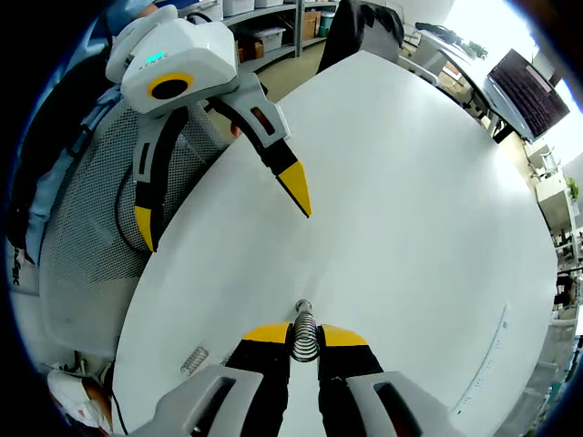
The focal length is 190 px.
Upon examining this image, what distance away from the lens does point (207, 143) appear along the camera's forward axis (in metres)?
0.229

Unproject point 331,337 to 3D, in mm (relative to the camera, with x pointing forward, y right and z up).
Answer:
(87, 15, -53)

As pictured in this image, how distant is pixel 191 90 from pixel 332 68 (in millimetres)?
363

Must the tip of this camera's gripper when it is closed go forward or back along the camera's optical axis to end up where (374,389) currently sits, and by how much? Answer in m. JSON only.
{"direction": "back", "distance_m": 0.079}

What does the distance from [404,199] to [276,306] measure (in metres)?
0.208

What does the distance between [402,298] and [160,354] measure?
0.324m

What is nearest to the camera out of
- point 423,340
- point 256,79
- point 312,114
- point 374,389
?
point 374,389

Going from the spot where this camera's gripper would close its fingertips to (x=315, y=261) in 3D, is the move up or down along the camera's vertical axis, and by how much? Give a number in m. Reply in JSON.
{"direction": "up", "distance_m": 0.030}

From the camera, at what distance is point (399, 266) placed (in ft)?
0.685

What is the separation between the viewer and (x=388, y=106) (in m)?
0.272

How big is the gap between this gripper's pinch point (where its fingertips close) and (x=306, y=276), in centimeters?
7.9

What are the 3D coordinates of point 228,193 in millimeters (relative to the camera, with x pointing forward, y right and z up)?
(222, -89, 48)

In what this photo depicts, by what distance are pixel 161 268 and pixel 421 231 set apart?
0.340 metres

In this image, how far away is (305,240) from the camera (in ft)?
0.695

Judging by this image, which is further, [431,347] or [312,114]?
[312,114]

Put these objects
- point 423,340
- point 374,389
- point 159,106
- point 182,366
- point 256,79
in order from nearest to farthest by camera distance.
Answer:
point 374,389
point 159,106
point 256,79
point 182,366
point 423,340

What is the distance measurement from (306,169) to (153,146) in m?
0.175

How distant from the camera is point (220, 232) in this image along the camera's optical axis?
0.211 m

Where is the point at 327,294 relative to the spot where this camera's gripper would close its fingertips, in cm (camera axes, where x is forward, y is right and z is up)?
(7.4, 2.5, -0.5)

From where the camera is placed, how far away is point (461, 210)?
0.230 metres

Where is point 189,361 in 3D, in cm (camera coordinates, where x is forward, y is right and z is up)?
(16.7, -13.5, -15.7)

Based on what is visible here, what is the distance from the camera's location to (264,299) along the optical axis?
0.644 feet

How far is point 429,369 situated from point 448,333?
5.8 centimetres

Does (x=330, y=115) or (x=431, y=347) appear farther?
(x=330, y=115)

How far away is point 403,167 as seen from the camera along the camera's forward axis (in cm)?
24.0

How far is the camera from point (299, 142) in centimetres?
24.1
